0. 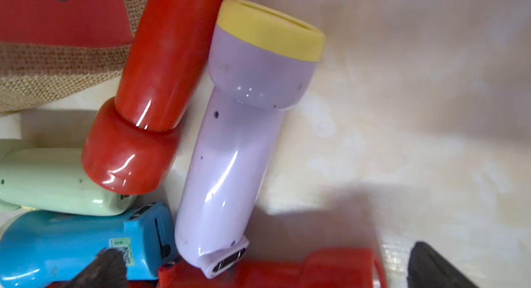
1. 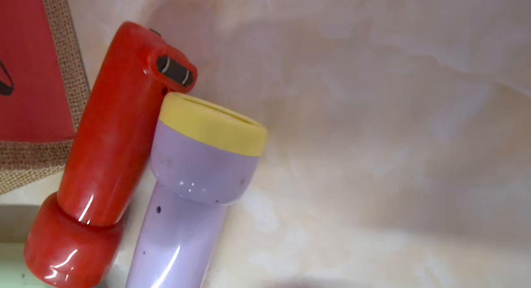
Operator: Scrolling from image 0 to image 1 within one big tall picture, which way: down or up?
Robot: Up
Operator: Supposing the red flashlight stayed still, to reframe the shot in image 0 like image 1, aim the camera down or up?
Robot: Up
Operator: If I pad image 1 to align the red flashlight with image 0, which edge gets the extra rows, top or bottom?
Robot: Bottom
